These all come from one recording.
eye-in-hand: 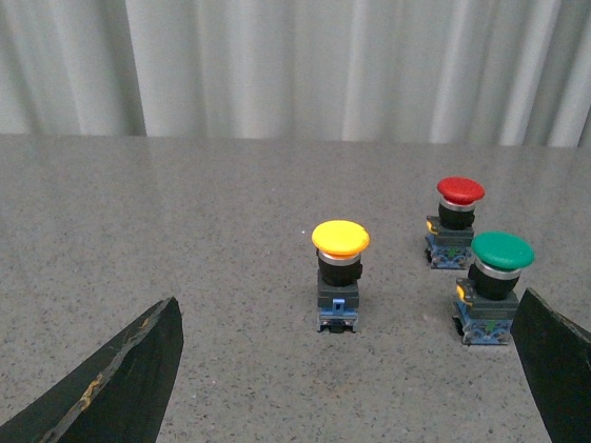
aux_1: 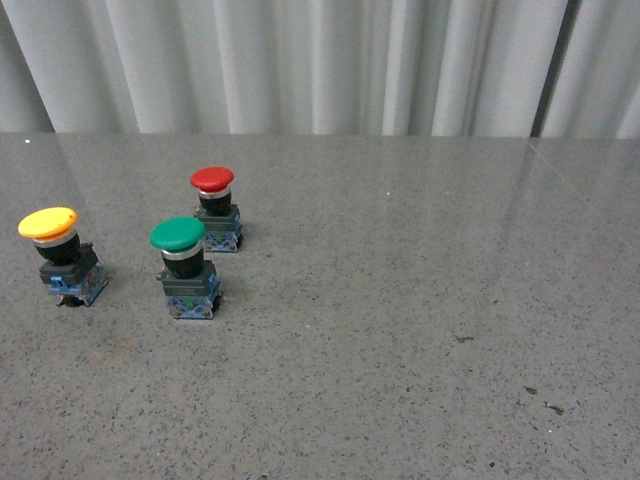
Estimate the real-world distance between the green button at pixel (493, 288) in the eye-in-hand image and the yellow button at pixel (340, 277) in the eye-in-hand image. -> 3.9 inches.
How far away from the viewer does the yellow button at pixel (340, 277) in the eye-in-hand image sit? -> 11.1 inches.
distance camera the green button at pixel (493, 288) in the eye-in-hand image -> 10.6 inches.
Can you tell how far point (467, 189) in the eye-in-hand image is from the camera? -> 13.4 inches.
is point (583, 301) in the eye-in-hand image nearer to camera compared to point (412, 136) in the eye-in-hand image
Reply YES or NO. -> YES.
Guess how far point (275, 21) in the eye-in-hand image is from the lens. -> 23.9 inches.
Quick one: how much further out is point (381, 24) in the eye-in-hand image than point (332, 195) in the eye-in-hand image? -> 3.8 inches.
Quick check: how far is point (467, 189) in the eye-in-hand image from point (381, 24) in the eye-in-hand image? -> 14.3 inches.
